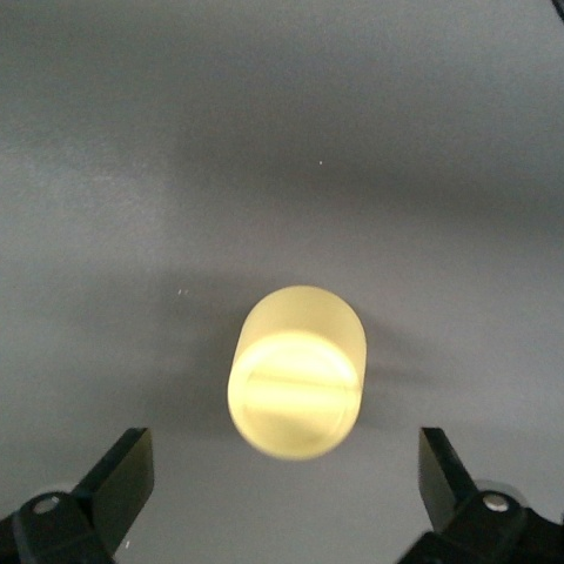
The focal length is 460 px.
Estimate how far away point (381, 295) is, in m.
0.265
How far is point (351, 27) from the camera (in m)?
0.251
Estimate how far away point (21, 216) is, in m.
0.264
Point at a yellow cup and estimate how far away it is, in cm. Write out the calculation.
Location: (296, 376)
Endpoints: (233, 360), (363, 386)
Size in the image = sqrt((363 - 233)**2 + (386 - 360)**2) = 133 px
Physical size ~ 5.7 cm
Distance from the camera = focal length * physical size / size in the image = 460 * 5.7 / 133 = 19.7 cm
